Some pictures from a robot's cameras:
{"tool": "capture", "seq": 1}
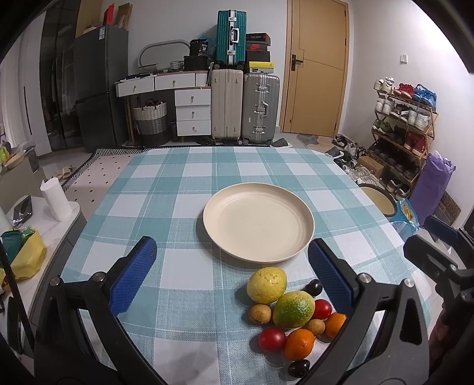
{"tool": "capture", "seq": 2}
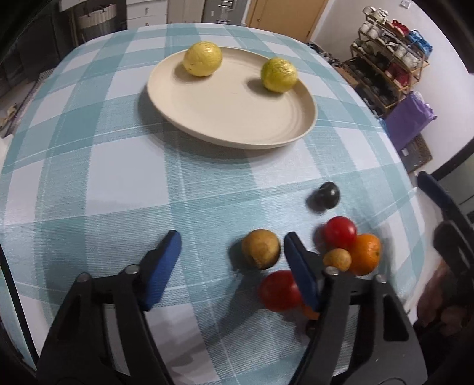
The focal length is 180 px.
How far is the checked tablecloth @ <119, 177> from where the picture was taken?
I'd estimate 14.9 cm.

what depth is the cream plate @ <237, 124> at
About 20.1 cm from the camera.

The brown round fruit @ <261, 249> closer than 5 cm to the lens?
No.

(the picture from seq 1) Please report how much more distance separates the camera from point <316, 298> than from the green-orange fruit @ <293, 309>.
By about 5.0 cm.

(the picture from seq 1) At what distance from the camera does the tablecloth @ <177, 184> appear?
Its depth is about 47.9 cm.

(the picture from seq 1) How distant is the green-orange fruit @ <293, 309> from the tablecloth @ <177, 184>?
Roughly 40.6 cm.

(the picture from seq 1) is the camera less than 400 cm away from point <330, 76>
Yes.

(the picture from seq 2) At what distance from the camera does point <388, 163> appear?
It's about 26.5 cm away.

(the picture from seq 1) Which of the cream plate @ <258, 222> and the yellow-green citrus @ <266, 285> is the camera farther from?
Probably the cream plate.

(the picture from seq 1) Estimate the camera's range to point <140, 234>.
I'd estimate 32.5 cm.

